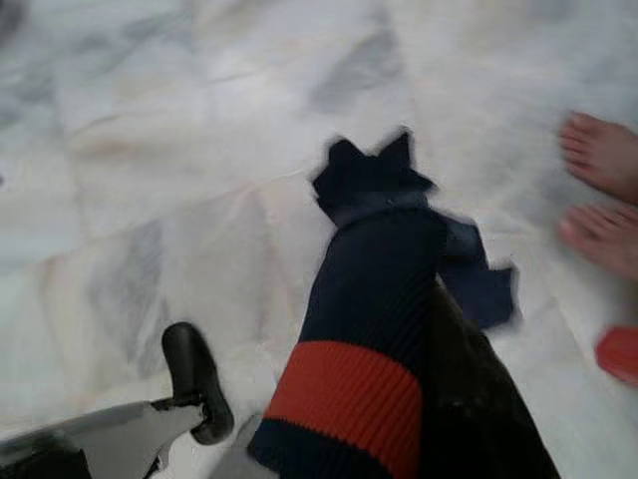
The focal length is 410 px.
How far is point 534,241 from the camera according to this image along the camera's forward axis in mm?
609

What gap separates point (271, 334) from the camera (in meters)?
0.639

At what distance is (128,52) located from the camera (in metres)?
0.690

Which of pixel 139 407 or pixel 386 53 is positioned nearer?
pixel 139 407

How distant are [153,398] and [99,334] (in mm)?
140

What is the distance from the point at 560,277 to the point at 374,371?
64.7cm

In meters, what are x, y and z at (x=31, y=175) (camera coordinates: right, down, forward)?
(-0.505, -0.107, 0.699)

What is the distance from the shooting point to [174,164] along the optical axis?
0.664 m

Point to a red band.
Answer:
[347,393]

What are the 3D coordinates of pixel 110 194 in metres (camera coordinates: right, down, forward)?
(-0.354, -0.071, 0.677)

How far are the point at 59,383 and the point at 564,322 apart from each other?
819 mm

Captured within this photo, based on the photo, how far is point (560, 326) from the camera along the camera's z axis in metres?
0.605

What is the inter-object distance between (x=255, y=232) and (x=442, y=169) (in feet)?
1.014

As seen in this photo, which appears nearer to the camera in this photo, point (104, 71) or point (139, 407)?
point (139, 407)

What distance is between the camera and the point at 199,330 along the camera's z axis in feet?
2.151

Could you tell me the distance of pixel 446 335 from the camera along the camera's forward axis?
2.58 inches

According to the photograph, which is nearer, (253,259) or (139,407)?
(139,407)

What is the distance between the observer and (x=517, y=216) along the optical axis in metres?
0.612
